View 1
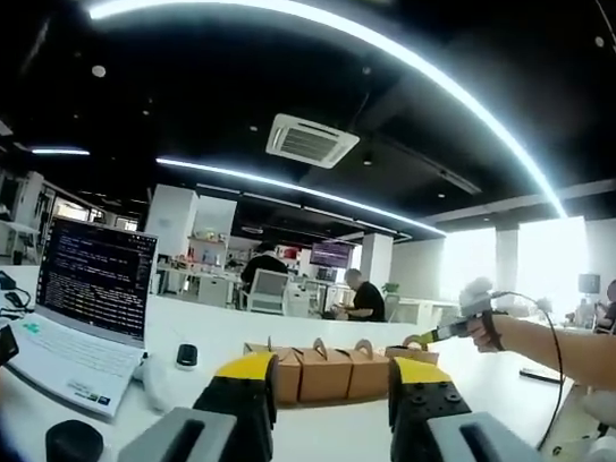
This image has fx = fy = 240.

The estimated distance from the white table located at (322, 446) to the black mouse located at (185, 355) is 1.1 feet.
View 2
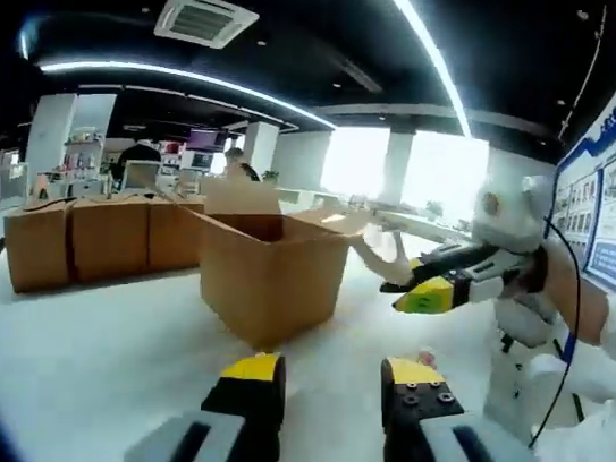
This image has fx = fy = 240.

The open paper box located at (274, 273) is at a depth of 0.5 feet.
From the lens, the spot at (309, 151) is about 17.5 feet away.
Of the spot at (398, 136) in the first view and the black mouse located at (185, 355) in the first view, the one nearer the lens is the black mouse located at (185, 355) in the first view.
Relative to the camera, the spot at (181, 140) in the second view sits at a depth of 17.0 feet.
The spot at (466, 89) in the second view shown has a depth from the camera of 7.6 feet.
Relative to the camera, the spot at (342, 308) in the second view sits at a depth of 0.8 feet.
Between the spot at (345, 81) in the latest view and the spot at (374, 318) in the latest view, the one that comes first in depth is the spot at (374, 318) in the latest view.
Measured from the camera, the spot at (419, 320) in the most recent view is 0.8 feet away.
